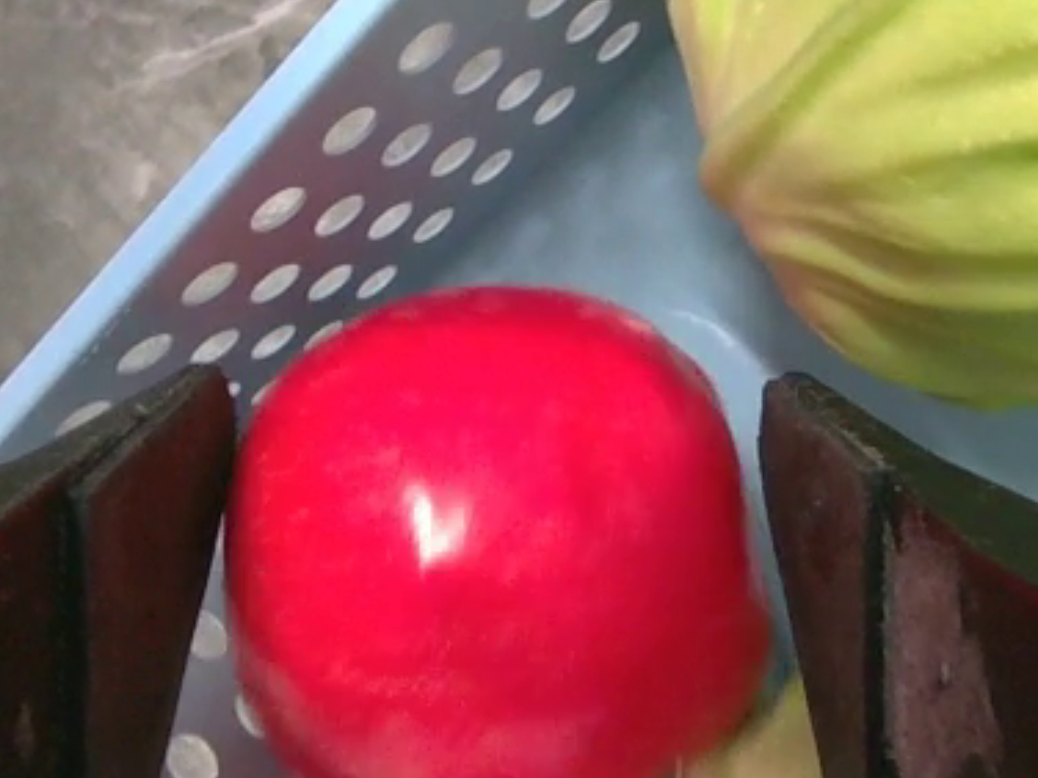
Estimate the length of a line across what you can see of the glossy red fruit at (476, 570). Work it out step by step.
Actual span ≈ 6.2 cm
Edge pixels: (231, 613), (743, 524)
Span in pixels = √((743 - 231)² + (613 - 524)²) = 520 px
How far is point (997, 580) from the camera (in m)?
0.078
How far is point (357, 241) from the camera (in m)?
0.170
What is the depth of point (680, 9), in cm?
13.6
